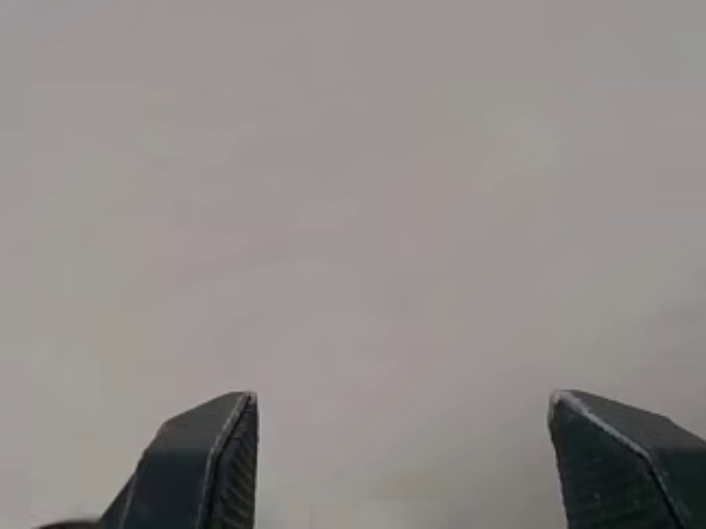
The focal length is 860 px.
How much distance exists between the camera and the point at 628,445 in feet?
0.257

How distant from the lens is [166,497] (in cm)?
7.0

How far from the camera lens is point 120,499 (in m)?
0.073

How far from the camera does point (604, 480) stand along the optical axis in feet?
0.271

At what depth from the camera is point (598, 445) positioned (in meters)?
0.085
